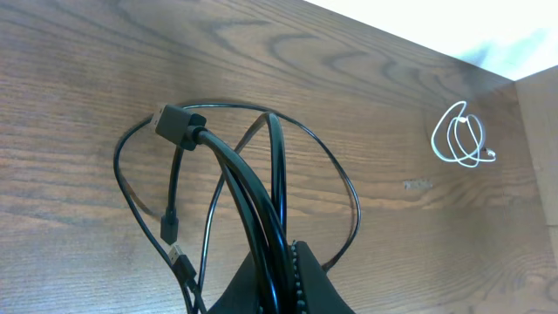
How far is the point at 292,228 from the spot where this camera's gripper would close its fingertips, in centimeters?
28.8

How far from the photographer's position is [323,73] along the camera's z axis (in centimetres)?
45.8

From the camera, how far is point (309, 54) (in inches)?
17.81

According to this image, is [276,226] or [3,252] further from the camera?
[3,252]

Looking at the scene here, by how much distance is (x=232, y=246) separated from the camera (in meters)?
0.333

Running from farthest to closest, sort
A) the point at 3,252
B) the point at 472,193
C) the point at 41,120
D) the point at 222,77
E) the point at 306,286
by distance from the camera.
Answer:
1. the point at 472,193
2. the point at 222,77
3. the point at 41,120
4. the point at 3,252
5. the point at 306,286

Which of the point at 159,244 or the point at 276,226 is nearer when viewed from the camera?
the point at 276,226

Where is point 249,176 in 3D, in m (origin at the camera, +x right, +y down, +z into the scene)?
(-0.009, 0.006, 0.086)

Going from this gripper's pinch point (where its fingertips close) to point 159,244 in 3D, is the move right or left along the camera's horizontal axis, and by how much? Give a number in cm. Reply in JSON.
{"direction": "left", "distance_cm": 12.7}

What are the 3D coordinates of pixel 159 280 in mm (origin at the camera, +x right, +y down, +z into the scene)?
(-125, 127, 291)

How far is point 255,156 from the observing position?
0.371m

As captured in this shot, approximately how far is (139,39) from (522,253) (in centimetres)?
87.3

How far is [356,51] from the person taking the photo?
0.509 m

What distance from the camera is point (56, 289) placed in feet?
0.822

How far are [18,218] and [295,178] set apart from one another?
29.1cm

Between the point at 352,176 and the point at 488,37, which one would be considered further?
the point at 488,37

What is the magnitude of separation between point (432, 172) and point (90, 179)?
0.553 metres

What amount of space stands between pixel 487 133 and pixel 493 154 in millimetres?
52

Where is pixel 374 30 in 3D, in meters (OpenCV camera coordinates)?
(0.181, -0.247, 0.546)

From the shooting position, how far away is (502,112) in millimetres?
745

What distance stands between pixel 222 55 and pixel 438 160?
1.502ft

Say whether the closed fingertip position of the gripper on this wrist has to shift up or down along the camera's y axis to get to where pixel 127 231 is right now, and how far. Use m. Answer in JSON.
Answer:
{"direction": "down", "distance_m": 0.042}

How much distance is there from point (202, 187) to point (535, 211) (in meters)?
0.851

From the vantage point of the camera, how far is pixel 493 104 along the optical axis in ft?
2.387

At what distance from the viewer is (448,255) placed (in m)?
0.520

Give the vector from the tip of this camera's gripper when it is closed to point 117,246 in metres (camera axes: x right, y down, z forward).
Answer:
(-0.162, 0.055, 0.183)

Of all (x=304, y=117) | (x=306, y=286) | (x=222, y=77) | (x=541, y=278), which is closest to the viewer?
(x=306, y=286)
